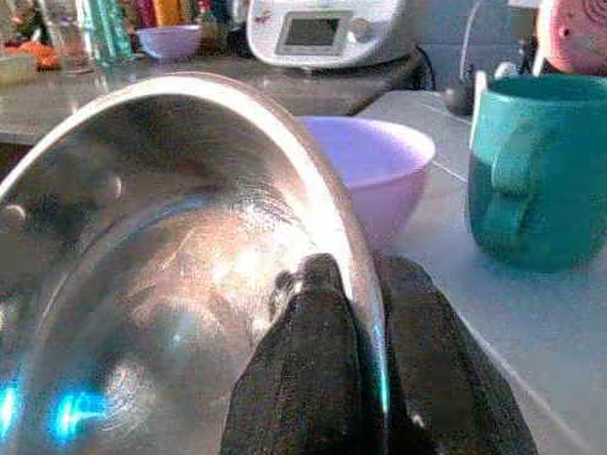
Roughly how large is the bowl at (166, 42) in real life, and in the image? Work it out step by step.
Actual span ≈ 12.5 cm
Endpoints: (140, 44), (201, 41)
Span in the image = √((201 − 140)² + (44 − 41)²) = 61 px
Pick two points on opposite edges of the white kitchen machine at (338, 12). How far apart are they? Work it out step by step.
Actual span ≈ 29.8 cm
Endpoints: (249, 12), (420, 12)
Span in the image = 420 − 249 = 171 px
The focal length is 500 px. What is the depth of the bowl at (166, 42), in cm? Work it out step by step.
Distance = focal length × actual span ÷ span in the image = 500 × 12.5 ÷ 61 = 102.5 cm
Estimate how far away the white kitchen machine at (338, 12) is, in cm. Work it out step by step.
Distance = focal length × actual span ÷ span in the image = 500 × 29.8 ÷ 171 = 87.1 cm
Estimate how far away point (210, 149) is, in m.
0.130
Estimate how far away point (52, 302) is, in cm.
16.5
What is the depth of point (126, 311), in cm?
16.0
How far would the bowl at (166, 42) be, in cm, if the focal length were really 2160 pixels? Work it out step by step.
Distance = focal length × actual span ÷ span in the image = 2160 × 12.5 ÷ 61 = 442.6 cm
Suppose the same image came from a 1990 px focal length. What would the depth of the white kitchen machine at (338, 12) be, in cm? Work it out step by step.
Distance = focal length × actual span ÷ span in the image = 1990 × 29.8 ÷ 171 = 346.8 cm
